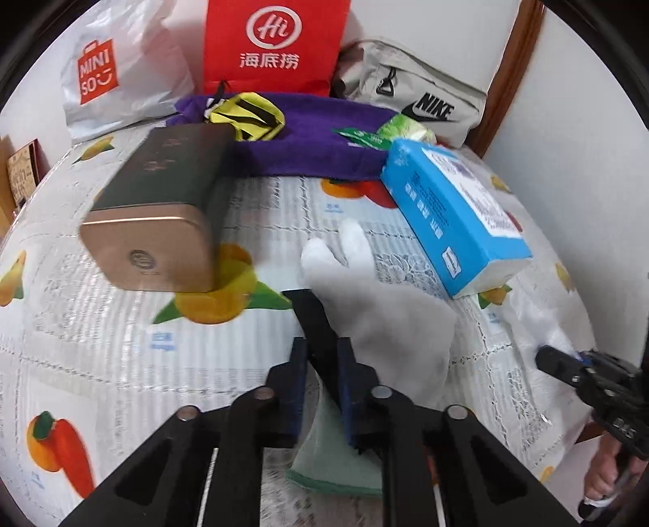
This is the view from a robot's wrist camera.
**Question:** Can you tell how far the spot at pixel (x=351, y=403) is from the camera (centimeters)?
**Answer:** roughly 7.4 cm

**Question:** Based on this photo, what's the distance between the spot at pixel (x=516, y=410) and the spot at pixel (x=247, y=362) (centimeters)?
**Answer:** roughly 20.8 cm

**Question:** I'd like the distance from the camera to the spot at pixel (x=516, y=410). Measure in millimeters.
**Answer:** roughly 134 mm

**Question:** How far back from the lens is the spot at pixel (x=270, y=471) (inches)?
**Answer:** roughly 3.7 in

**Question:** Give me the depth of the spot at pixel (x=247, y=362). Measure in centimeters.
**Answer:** roughly 12.6 cm

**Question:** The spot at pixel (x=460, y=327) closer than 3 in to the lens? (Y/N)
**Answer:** N

